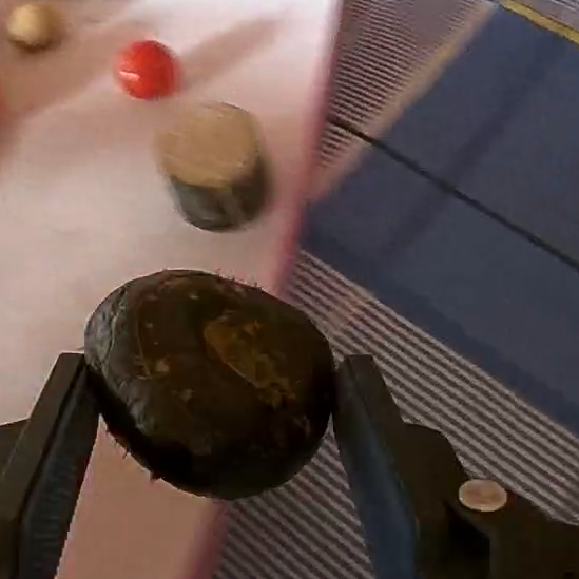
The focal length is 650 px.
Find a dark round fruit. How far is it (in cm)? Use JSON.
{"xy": [212, 393], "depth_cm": 10.1}
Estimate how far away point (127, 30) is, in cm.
31.2
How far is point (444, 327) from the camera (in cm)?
18.9
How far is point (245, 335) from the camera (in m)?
0.11
